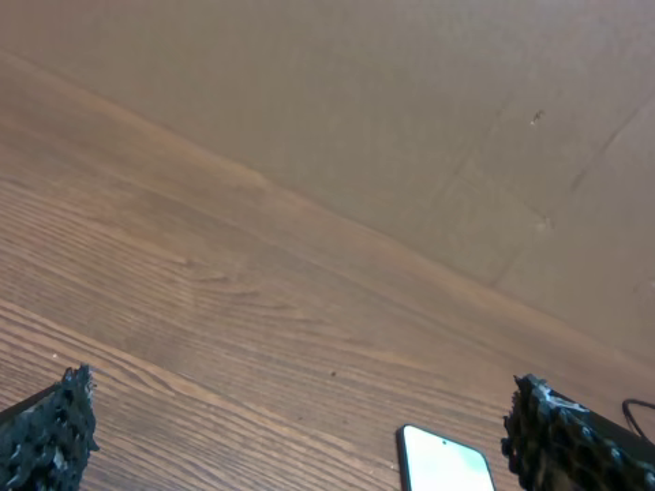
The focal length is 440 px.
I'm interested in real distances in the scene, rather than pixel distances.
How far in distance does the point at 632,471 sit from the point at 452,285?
555 mm

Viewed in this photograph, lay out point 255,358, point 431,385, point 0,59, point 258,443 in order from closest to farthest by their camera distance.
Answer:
point 258,443 < point 255,358 < point 431,385 < point 0,59

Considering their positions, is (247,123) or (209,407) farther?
(247,123)

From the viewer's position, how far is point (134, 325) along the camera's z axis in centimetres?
30.2

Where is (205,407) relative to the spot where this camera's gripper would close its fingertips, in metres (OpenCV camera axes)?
(-0.072, 0.069, 0.183)

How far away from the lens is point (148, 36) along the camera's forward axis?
544 millimetres

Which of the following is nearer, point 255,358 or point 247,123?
point 255,358

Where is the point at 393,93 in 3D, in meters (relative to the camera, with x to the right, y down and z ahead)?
(0.083, -0.192, 0.563)

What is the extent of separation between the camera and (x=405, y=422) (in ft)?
1.16

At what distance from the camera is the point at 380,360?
0.40 meters

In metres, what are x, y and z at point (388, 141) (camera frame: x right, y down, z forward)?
(0.079, -0.137, 0.589)

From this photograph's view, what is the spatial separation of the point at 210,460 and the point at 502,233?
1.704ft

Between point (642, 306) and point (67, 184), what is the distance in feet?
2.55

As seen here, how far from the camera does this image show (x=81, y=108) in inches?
20.55

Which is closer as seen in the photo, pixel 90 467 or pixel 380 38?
pixel 90 467

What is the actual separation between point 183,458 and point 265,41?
0.48 metres

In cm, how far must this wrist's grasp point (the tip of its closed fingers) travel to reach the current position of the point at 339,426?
24.2

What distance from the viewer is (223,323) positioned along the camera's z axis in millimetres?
345

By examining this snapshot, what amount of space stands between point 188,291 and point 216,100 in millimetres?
317

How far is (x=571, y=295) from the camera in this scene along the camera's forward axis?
679 millimetres

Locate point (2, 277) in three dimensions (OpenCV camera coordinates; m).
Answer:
(-0.215, 0.021, 0.281)

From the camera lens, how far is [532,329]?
61.7cm

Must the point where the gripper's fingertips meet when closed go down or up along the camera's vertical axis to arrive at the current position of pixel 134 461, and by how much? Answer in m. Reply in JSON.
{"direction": "down", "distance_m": 0.082}

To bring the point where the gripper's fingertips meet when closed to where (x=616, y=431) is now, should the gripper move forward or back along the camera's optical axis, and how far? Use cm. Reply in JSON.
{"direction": "back", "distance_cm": 2.2}

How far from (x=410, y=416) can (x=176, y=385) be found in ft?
0.62

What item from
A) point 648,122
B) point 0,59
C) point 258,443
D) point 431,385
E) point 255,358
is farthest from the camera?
point 648,122

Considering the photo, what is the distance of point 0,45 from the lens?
1.822 ft
